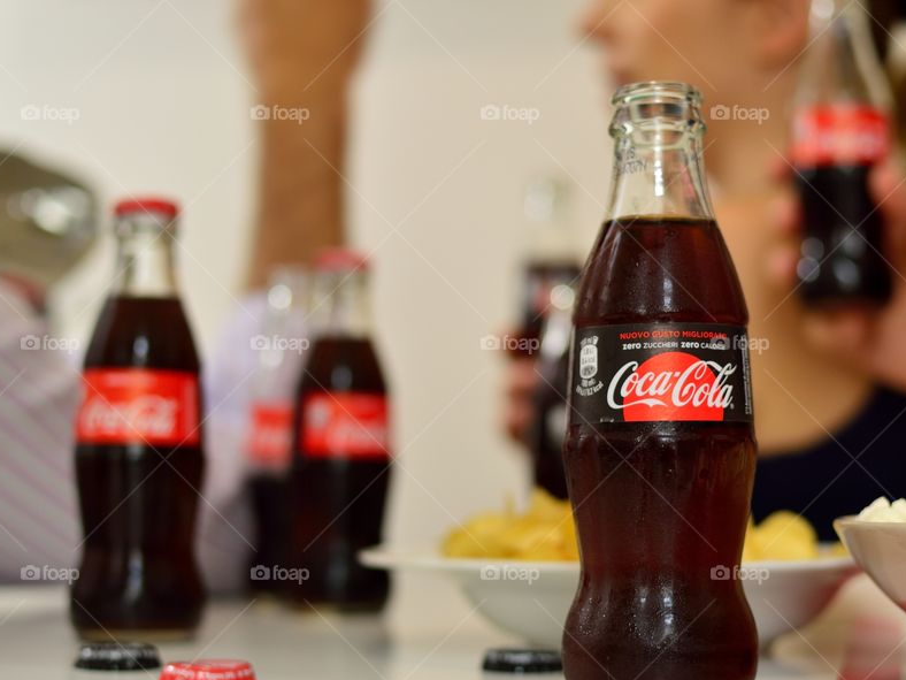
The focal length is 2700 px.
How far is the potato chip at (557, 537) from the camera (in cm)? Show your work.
Opposite edges: (443, 537), (817, 537)
True size ≈ 13.3 cm
Apparent size = 817 - 443 = 374 px
Depth = focal length × true size / apparent size = 2700 × 13.3 / 374 = 96.0 cm
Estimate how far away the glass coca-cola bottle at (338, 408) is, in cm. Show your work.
Opposite edges: (343, 249), (336, 608)
True size ≈ 15.4 cm
Apparent size = √((343 - 336)² + (608 - 249)²) = 359 px
Depth = focal length × true size / apparent size = 2700 × 15.4 / 359 = 115.8 cm
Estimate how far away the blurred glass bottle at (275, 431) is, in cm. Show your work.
Opposite edges: (287, 267), (254, 594)
True size ≈ 15.5 cm
Apparent size = √((287 - 254)² + (594 - 267)²) = 329 px
Depth = focal length × true size / apparent size = 2700 × 15.5 / 329 = 127.2 cm
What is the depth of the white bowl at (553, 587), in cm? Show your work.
Opposite edges: (369, 565), (857, 569)
True size ≈ 16.3 cm
Apparent size = √((857 - 369)² + (569 - 565)²) = 488 px
Depth = focal length × true size / apparent size = 2700 × 16.3 / 488 = 90.2 cm
